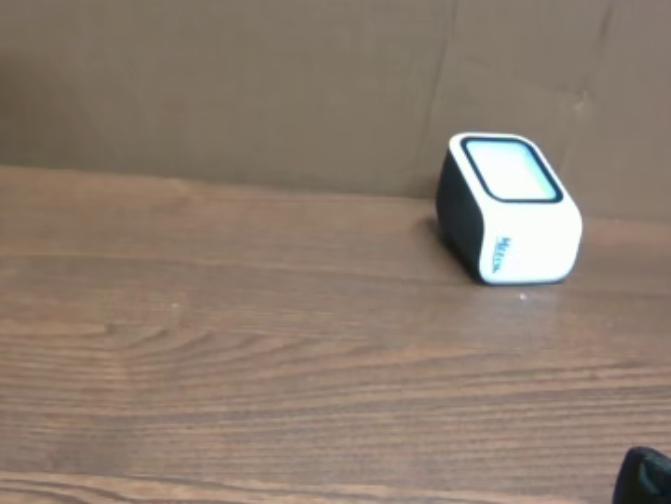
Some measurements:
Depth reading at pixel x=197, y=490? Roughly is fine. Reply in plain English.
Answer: From where the picture was taken, pixel x=197, y=490 is about 29 centimetres away.
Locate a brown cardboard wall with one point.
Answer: x=244, y=43
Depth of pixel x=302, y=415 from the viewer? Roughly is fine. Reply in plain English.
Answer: The range from the camera to pixel x=302, y=415 is 34 centimetres.
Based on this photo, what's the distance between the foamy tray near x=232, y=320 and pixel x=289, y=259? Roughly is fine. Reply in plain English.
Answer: I can't find the foamy tray in this picture.
